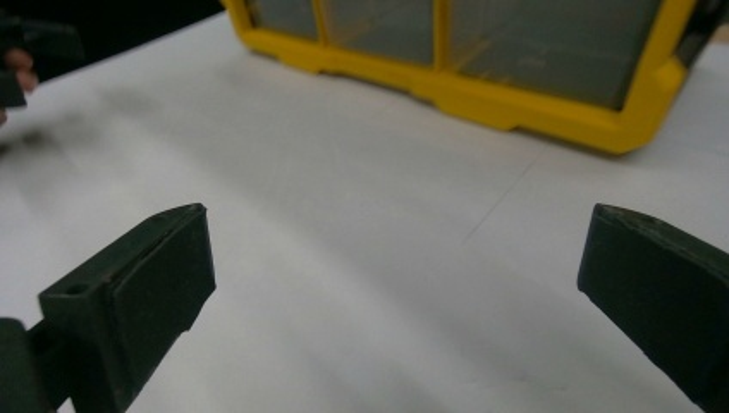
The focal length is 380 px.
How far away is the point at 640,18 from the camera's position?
17.3 centimetres

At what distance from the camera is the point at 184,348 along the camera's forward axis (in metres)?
0.164

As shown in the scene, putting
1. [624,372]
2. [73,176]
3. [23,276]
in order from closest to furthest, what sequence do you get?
[624,372]
[23,276]
[73,176]

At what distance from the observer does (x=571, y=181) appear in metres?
0.207

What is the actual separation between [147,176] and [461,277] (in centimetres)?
22.9

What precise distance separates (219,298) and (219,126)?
0.176 meters

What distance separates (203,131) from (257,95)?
0.207 feet

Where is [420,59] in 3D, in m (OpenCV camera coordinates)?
(0.041, -0.107, 0.272)

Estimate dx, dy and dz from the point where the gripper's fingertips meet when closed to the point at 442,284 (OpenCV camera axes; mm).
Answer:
(27, 29, 59)

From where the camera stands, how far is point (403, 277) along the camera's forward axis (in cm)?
17.7

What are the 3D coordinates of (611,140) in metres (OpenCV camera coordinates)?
(0.135, -0.036, 0.202)

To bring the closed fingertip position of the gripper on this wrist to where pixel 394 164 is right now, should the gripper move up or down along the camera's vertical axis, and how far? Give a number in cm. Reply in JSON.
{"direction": "up", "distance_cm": 3.3}

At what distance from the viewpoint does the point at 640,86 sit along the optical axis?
0.179m

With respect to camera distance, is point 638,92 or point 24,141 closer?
point 638,92

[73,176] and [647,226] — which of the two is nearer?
[647,226]

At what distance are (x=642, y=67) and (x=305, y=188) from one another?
187 mm

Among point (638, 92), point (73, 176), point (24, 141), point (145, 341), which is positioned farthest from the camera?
point (24, 141)

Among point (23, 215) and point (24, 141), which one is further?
point (24, 141)

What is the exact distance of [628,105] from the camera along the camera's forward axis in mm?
187

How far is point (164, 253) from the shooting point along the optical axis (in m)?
0.071

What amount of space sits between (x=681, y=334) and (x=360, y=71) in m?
0.288

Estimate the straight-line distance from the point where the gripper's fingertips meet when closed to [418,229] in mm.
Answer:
88

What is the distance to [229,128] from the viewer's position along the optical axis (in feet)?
0.997

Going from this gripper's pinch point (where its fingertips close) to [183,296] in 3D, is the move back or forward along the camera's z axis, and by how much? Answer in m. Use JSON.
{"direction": "back", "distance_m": 0.035}

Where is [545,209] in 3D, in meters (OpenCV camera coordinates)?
(0.095, 0.001, 0.195)

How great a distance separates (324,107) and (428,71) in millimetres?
90

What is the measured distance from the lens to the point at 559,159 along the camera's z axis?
0.728ft
